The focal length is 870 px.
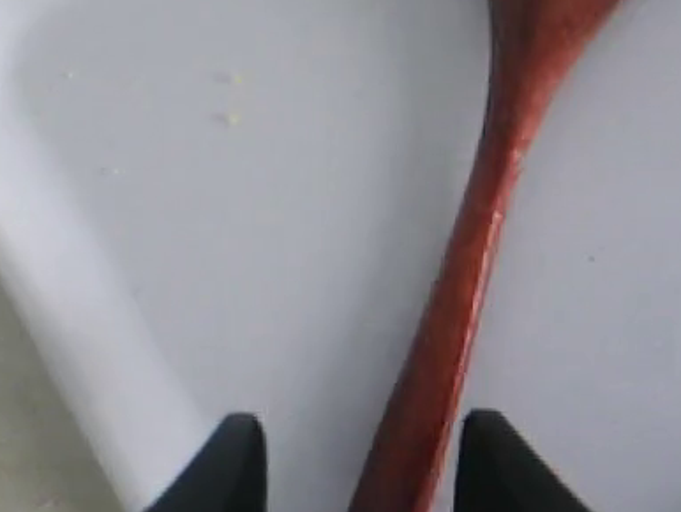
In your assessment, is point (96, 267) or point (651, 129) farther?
point (96, 267)

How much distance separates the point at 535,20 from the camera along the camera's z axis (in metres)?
0.155

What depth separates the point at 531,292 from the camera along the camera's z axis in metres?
0.160

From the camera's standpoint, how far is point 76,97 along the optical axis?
19.1 centimetres

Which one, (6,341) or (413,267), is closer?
(413,267)

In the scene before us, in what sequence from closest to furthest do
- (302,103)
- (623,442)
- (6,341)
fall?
(623,442) → (302,103) → (6,341)

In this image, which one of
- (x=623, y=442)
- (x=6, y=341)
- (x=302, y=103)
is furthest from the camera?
(x=6, y=341)

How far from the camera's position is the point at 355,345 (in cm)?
16.9

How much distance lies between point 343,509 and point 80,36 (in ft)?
0.376

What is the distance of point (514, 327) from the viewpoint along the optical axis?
0.160 metres

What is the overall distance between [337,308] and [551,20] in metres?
0.067

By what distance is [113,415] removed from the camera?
178 mm

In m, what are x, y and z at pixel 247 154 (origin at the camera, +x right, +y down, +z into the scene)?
(-0.019, -0.021, 0.178)

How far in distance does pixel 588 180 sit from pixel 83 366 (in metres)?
0.107

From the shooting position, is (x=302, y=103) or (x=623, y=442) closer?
(x=623, y=442)

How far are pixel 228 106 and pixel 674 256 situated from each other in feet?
0.302

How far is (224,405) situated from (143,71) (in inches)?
2.85

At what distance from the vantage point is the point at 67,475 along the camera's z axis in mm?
190

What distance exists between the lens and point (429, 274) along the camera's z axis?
16.6cm

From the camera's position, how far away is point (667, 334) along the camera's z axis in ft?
0.501

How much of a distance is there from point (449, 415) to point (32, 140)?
10.8cm

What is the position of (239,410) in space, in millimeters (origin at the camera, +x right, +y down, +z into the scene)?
(-20, 31, 176)

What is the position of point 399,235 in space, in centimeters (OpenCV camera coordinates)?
(1.1, -0.4, 16.8)
